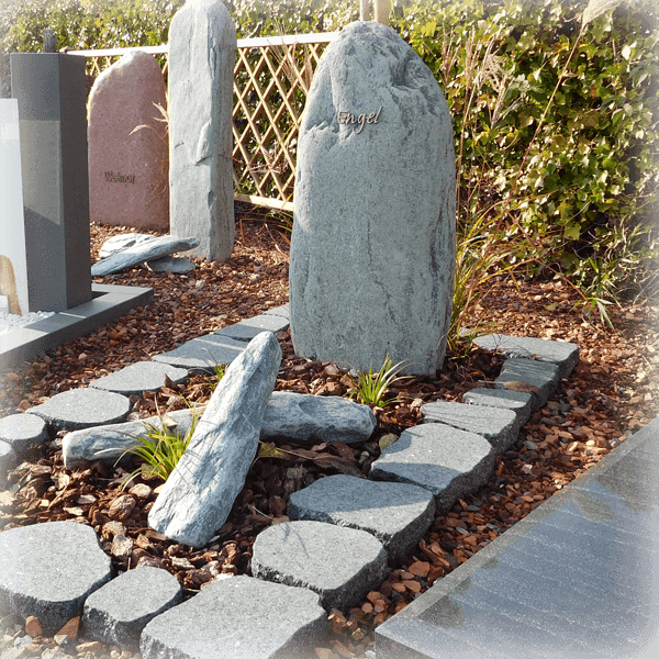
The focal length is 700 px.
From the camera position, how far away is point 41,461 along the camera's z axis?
2.14m

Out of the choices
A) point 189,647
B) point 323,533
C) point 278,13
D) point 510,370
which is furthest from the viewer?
point 278,13

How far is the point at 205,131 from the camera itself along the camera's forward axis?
4.48m

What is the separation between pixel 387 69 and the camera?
249cm

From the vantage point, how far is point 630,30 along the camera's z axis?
12.0 ft

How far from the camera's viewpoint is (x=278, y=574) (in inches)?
60.7

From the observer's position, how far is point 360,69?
250 cm

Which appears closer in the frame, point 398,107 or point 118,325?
point 398,107

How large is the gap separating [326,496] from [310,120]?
144cm

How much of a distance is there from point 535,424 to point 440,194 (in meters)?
0.89

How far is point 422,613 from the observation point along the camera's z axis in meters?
1.35

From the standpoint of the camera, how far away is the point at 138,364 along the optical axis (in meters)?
2.82

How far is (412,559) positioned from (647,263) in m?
2.69

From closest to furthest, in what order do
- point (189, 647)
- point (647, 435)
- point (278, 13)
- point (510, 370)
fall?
1. point (189, 647)
2. point (647, 435)
3. point (510, 370)
4. point (278, 13)

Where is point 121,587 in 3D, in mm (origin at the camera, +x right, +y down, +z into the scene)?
(-447, 553, 1513)

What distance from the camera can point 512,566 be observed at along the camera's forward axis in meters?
1.53

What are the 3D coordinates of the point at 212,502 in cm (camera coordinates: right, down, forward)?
(-29, 43, 174)

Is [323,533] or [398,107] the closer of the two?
[323,533]

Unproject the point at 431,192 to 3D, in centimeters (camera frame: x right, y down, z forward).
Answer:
(36, -49, 250)

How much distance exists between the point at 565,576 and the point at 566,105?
3052 millimetres

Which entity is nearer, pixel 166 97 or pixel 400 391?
pixel 400 391

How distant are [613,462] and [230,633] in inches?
49.5

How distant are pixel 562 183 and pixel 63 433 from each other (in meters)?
2.95
